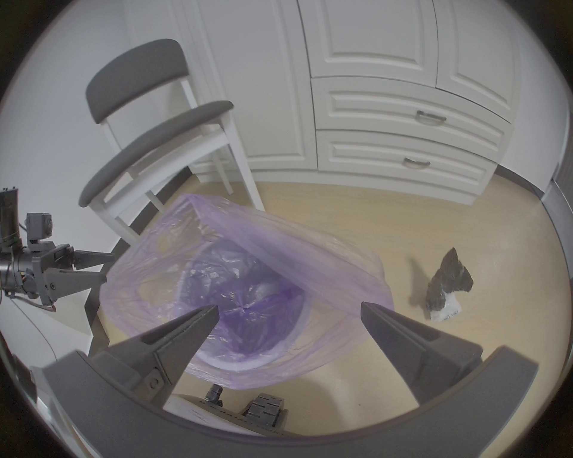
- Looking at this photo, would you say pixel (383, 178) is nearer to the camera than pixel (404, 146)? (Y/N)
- N
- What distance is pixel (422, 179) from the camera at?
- Approx. 497 mm
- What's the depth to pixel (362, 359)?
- Approx. 284 mm
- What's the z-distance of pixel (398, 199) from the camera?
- Approx. 574 mm
